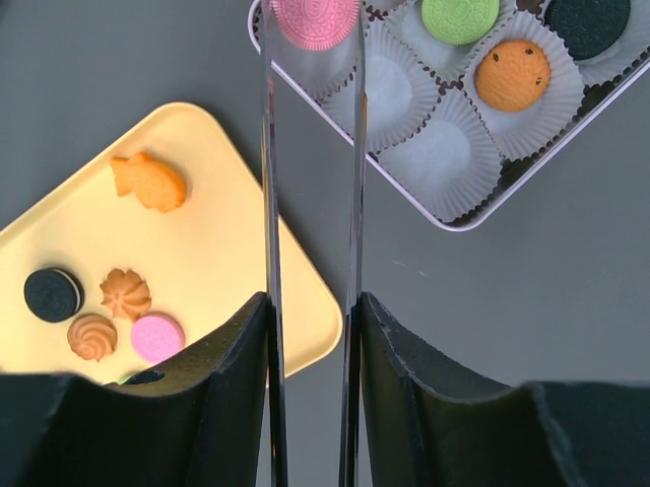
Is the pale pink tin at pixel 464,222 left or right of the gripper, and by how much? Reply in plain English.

8.9 cm to the right, more or less.

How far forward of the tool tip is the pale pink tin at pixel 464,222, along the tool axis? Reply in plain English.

Estimated 8.7 cm.

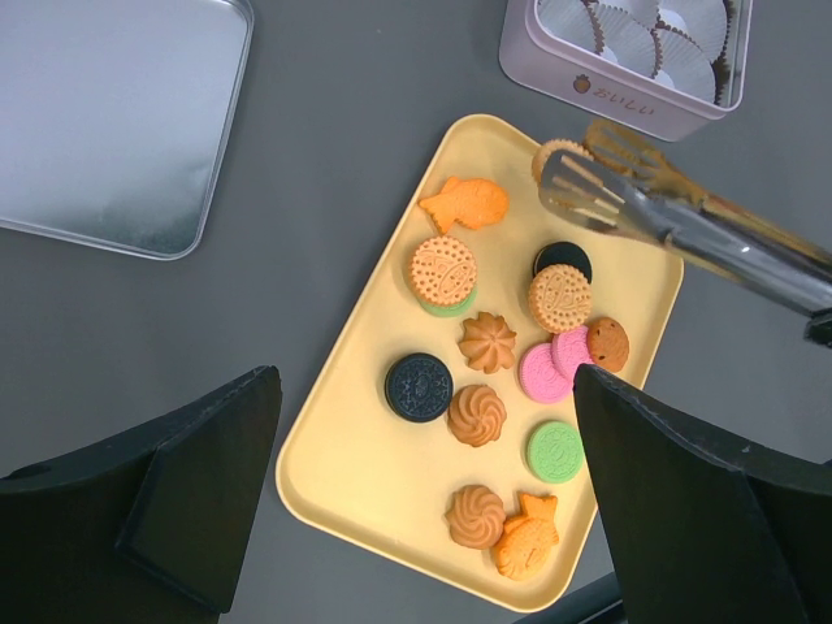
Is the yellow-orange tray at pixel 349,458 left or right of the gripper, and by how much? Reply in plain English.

4.9 cm to the left, more or less.

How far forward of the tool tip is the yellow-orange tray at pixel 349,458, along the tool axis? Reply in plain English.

Estimated 5.6 cm.

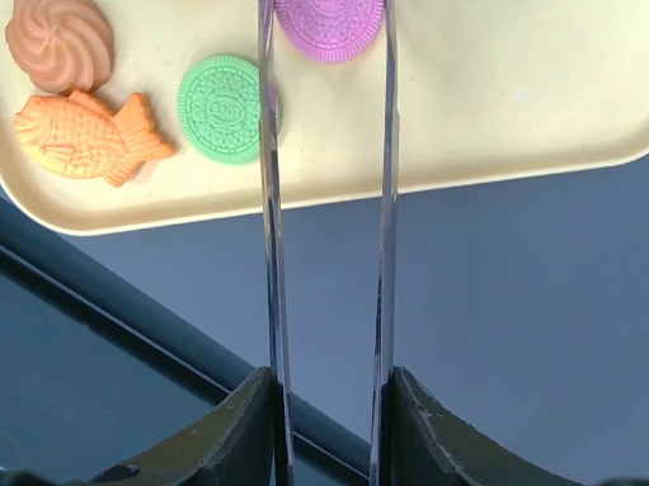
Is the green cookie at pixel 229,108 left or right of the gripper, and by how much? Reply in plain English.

4.5 cm to the left, more or less.

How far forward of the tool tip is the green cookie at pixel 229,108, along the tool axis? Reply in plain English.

Estimated 12.1 cm.

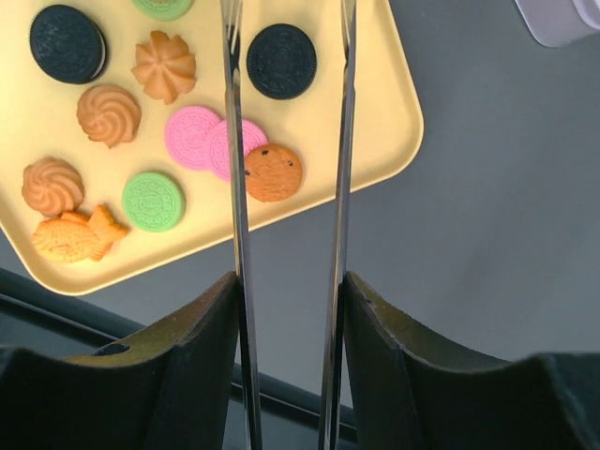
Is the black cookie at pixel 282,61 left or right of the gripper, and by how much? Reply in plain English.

0.7 cm to the left, more or less.

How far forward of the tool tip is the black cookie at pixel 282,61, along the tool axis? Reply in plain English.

Estimated 15.3 cm.

